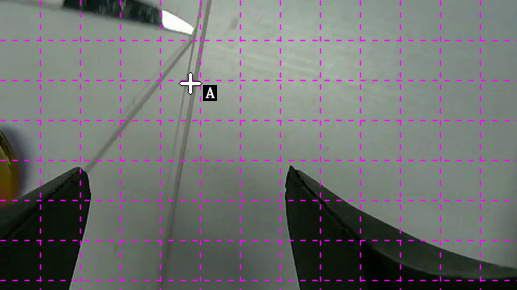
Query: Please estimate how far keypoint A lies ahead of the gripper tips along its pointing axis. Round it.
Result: 10 cm
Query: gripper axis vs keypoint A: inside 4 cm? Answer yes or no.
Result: No
